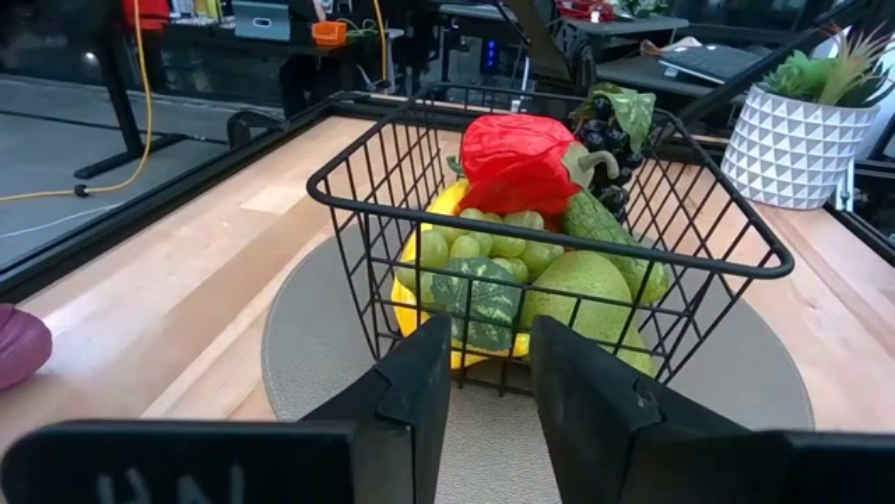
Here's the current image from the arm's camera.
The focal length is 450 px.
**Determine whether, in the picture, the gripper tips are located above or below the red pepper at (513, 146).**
Below.

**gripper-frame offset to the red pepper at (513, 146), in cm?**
Right 3.1 cm, up 2.1 cm and forward 21.4 cm.

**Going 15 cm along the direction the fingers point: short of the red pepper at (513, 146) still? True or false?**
True.

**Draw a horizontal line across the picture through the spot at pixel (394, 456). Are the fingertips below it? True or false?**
False.

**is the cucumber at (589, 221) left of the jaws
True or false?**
False.

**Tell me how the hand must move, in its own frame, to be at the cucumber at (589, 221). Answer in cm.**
Right 8.8 cm, down 3.2 cm and forward 21.7 cm.

